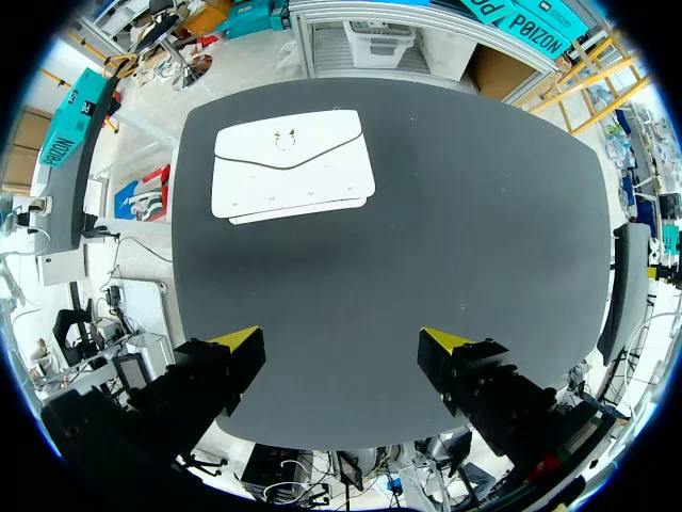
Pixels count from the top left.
How distant is the spot at (250, 388) from the spot at (493, 189), in millimetres? A rough figure will do. 555 mm
please estimate depth for the bag at (294, 164)
Use millimetres. A rough figure will do. 253 mm
how far between the spot at (246, 213) and the bag at (294, 164)
Use millimetres. A rough figure will do. 82 mm
